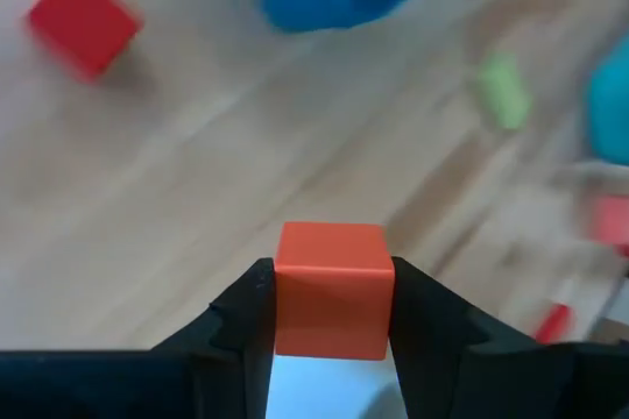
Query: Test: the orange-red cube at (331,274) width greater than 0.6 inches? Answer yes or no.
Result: yes
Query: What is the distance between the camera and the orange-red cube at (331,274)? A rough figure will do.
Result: 4 inches
